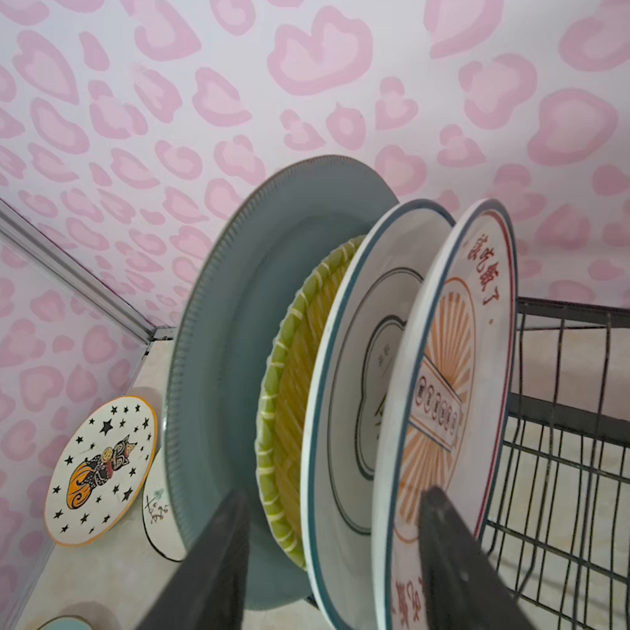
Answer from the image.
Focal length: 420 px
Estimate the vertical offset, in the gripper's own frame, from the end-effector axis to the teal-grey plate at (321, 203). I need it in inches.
up 0.9 in

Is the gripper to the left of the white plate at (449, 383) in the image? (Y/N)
Y

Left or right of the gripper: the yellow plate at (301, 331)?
left

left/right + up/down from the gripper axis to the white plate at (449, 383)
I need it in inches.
right 2.5 in and down 2.2 in

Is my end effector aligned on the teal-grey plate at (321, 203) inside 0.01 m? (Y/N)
N

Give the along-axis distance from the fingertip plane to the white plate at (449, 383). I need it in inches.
4.1 in

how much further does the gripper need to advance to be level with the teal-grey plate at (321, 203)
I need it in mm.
143 mm

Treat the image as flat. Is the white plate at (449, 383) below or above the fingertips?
above

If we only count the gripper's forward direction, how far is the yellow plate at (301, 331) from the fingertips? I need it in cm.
9.8 cm

